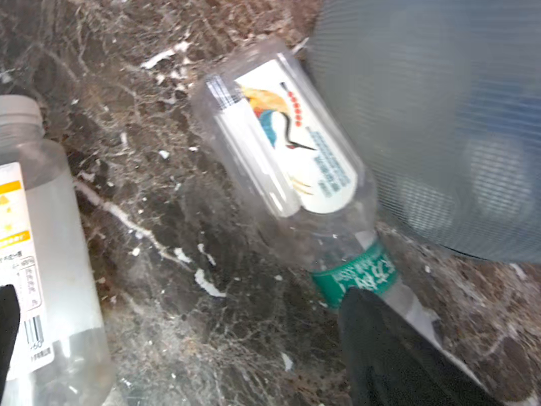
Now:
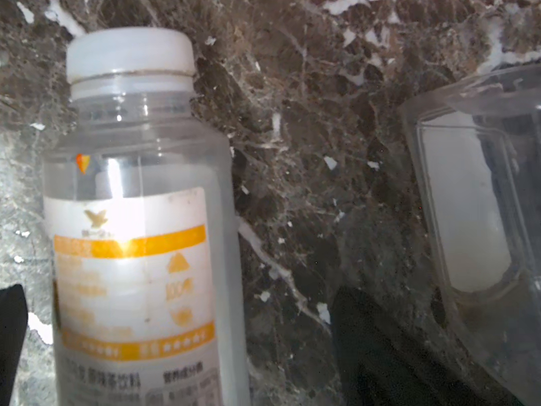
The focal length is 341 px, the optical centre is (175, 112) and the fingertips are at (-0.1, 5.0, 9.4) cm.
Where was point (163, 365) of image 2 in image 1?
out of view
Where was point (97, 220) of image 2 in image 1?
out of view
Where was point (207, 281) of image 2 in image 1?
[22, 208]
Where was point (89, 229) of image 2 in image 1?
out of view
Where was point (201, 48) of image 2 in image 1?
[69, 107]
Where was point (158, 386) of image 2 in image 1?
out of view
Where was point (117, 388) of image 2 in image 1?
out of view
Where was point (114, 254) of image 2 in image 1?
out of view
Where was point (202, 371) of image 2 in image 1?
[21, 256]
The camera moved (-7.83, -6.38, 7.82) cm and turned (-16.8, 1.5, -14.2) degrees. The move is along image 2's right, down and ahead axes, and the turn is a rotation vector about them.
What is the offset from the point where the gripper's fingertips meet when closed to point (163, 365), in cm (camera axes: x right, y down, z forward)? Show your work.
In image 1: out of view, so can't triangulate
Estimated depth ≈ 7.9 cm
Right of the camera ≈ -0.3 cm
Down from the camera ≈ 5.5 cm
Offset = (right, down, depth) - fingertips = (-0.3, 5.5, 7.9) - (-0.1, 5.0, 9.4) = (-0.2, 0.5, -1.5) cm
Between the fingers? yes
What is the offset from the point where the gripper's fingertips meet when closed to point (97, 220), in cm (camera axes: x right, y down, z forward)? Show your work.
In image 1: out of view, so can't triangulate
Estimated depth ≈ 8.0 cm
Right of the camera = (x - centre x) · depth / focal length = (97 - 175) · 8.0 / 341 = -1.8 cm
Down from the camera = (y - centre y) · depth / focal length = (220 - 112) · 8.0 / 341 = 2.5 cm
Offset = (right, down, depth) - fingertips = (-1.8, 2.5, 8.0) - (-0.1, 5.0, 9.4) = (-1.7, -2.5, -1.4) cm
Between the fingers? no
